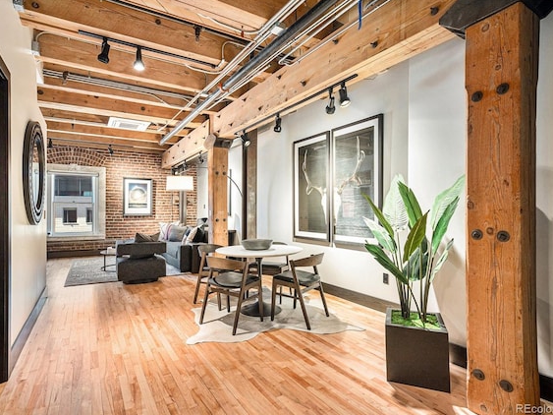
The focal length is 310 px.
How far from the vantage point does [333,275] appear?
165 inches

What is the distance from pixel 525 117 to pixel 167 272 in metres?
5.42

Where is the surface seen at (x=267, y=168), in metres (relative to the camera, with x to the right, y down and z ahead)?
(-0.16, -0.69, 5.59)

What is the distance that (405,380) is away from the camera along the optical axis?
2085mm

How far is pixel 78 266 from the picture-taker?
6.08m

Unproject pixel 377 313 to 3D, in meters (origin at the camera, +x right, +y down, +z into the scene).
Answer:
(1.10, 1.16, 3.47)

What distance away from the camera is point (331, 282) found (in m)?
4.24

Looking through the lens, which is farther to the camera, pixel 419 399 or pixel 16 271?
pixel 16 271

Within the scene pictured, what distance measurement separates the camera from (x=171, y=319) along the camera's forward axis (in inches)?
129

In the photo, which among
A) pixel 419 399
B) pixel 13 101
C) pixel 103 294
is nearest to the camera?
pixel 419 399

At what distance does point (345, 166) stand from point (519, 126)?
2.38 meters

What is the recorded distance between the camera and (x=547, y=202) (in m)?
1.93

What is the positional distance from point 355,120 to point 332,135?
390mm

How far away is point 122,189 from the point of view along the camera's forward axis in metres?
8.05

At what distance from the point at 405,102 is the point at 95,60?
11.0ft

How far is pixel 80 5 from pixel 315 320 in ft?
11.6

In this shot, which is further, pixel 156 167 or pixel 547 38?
pixel 156 167

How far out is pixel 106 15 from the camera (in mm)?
2637

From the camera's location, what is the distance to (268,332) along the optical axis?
291 cm

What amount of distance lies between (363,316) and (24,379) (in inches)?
116

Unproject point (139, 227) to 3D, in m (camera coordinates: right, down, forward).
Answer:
(-3.67, 0.54, 8.28)

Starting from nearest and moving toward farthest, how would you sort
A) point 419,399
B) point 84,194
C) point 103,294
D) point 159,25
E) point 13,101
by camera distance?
1. point 419,399
2. point 13,101
3. point 159,25
4. point 103,294
5. point 84,194

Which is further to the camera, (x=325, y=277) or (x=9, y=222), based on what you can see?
(x=325, y=277)
